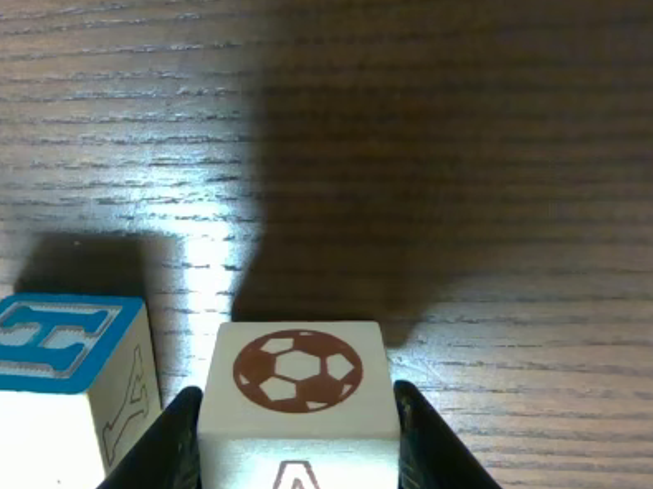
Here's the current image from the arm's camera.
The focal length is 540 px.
Input: Could you work out the distance between pixel (136,228) and pixel (152,134)? [inches] Format: JSON
Output: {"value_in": 0.7}
Input: camera to pixel (152,134) distance pls
[inches] Format: JSON
Output: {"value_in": 3.7}
Input: How far away from the viewer does pixel (471,91) sit? [inches] Format: JSON
Output: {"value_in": 3.5}
Input: Find the distance between pixel (630,136) and the camera. [inches] Format: JSON
Output: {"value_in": 3.5}
Input: Let me know the depth of pixel (136,228). [inches] Format: JSON
Output: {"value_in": 3.9}
Input: Estimate how far from the lens pixel (295,256) is. [inches] Format: JSON
Output: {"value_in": 4.0}
Input: What's the camera depth reading for pixel (235,461)? [inches] Format: JSON
Output: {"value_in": 3.2}
Input: Please tell me the depth of pixel (347,199) as seen from the camera. [inches] Format: JSON
Output: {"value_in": 3.8}
